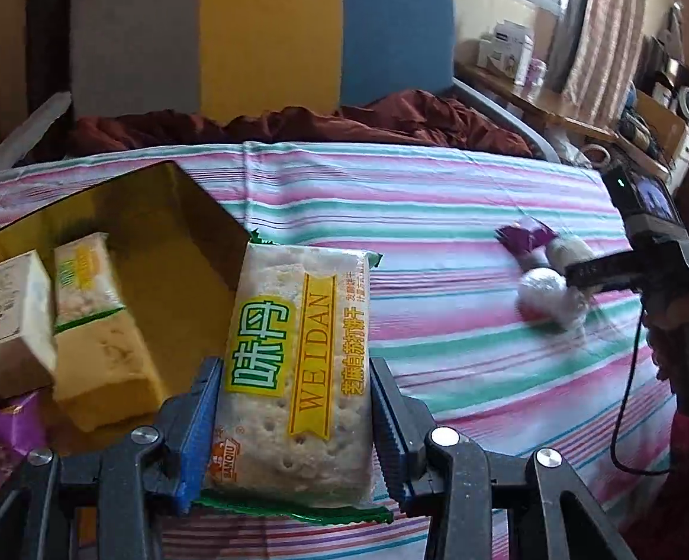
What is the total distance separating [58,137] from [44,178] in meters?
0.55

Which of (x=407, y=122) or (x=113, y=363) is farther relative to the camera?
(x=407, y=122)

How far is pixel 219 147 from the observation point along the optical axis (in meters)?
0.44

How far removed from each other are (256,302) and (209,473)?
0.06 m

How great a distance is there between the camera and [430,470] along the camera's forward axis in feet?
0.24

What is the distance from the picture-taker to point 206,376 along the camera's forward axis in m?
0.10

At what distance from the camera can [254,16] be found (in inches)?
28.85

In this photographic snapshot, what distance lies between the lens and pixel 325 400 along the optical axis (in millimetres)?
99

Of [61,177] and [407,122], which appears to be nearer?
[61,177]

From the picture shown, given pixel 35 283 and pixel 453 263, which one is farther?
pixel 453 263

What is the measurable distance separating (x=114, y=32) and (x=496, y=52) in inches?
51.54

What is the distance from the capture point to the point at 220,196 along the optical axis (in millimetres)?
358

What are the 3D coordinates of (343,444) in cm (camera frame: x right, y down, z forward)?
(0.1, 4.6, 9.4)

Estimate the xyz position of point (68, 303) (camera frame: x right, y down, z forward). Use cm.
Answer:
(-20.0, 2.0, 21.0)

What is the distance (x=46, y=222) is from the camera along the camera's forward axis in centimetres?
24.4

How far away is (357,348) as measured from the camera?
111mm

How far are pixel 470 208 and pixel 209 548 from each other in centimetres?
42.5

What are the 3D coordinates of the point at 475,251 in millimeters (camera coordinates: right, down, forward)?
(137, -28, 361)

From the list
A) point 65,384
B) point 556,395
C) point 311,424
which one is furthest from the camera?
point 556,395

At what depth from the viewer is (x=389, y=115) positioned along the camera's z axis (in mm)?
636

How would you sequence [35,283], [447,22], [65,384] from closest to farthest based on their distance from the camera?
[65,384] < [35,283] < [447,22]

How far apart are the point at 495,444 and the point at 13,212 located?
1.789 feet

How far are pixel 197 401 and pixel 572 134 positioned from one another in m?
1.39
